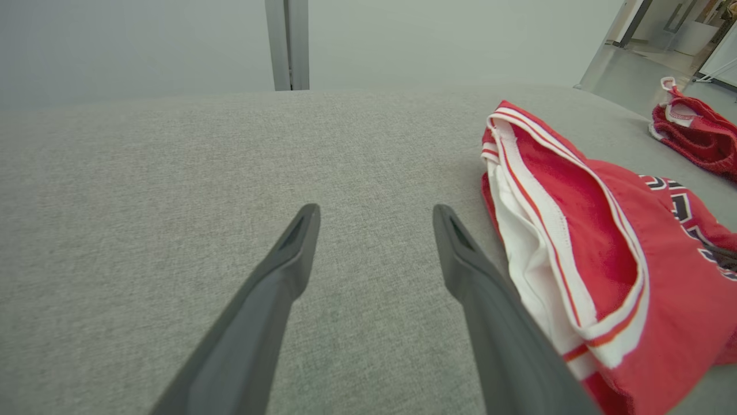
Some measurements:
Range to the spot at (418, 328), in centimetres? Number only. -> 13.3
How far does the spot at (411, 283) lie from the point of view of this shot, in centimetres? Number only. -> 14.9
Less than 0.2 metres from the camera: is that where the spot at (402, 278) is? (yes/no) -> yes
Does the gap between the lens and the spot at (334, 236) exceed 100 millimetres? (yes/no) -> yes
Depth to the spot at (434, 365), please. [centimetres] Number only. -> 12.3
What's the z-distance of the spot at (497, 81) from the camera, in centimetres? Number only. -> 80.9
